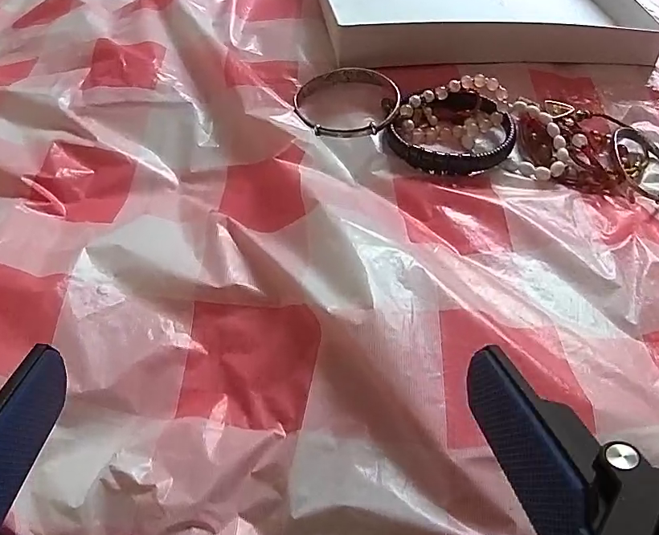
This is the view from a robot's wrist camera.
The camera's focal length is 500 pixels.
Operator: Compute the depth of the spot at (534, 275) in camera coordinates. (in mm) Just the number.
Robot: 225
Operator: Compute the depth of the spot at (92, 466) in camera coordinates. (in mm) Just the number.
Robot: 161
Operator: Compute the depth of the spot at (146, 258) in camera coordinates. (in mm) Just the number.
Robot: 216
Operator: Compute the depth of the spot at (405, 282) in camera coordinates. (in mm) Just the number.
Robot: 198
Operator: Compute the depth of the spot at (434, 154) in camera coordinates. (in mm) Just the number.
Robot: 266
